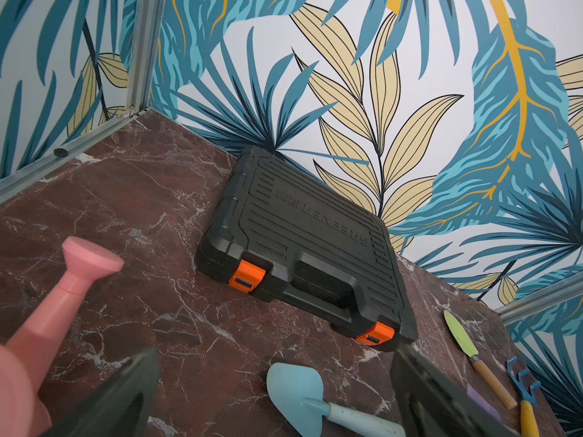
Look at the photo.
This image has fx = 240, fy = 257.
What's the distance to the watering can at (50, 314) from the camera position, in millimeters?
around 161 mm
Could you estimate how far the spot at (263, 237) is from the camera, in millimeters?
around 342 mm
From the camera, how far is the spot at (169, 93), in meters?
around 0.529 m
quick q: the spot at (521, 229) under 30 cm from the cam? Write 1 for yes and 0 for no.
0
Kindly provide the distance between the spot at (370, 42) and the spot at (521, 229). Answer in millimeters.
around 591 mm
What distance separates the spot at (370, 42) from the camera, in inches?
around 18.0 in
